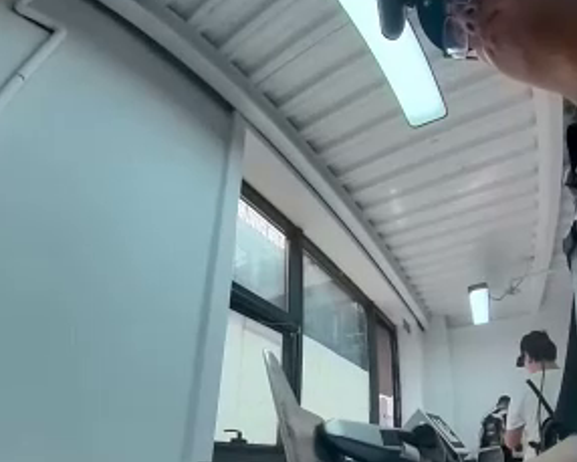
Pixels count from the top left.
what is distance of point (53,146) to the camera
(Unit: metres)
0.775 metres.
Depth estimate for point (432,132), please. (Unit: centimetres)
214.8 centimetres.
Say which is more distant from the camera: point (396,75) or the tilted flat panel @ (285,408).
Point (396,75).
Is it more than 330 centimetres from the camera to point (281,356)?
No.
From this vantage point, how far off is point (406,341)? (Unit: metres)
4.067 metres.
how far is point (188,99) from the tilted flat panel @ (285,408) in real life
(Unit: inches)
61.2 inches.
